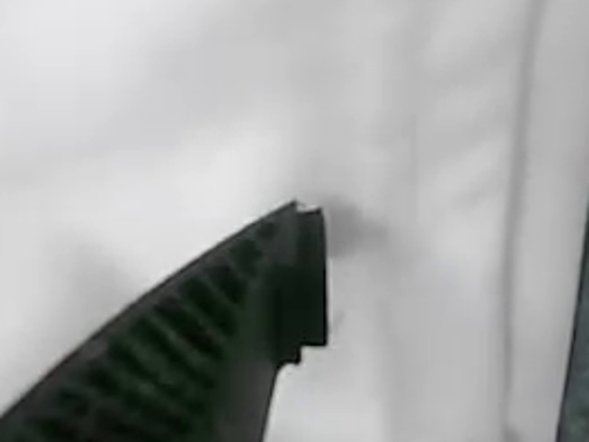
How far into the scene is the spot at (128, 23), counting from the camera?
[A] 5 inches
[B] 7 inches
A

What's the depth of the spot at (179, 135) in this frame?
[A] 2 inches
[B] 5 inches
B

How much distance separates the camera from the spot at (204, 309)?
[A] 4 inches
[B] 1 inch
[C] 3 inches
A

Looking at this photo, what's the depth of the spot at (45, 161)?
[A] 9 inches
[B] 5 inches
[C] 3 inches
B

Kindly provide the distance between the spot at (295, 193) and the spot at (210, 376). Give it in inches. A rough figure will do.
1 inch

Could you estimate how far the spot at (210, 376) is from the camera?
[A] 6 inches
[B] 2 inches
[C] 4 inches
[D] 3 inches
C

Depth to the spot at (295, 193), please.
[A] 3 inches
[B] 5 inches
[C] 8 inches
B

